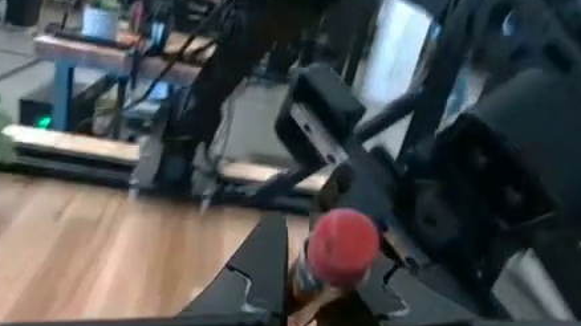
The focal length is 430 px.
Quick one: depth of the point at 181,224 (centimetres)?
59 centimeters
please estimate depth for the point at 370,247
Give it in centimetres.
7 centimeters
is the point at 44,70 more distant from the lens than the point at 94,199
Yes or no?
yes
